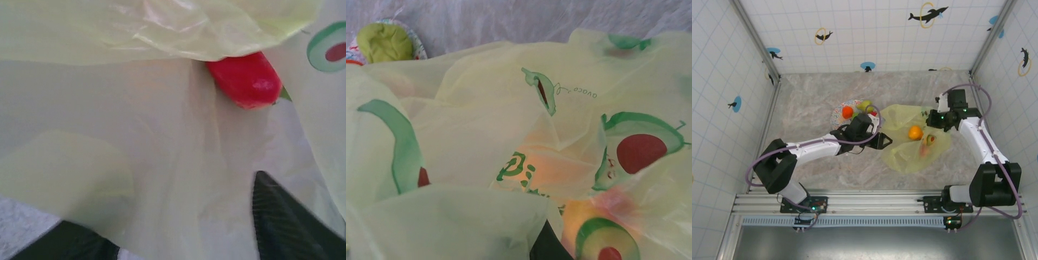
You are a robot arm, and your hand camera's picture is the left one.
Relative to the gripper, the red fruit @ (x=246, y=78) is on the right.
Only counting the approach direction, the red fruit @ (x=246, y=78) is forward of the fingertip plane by 14.0 centimetres.
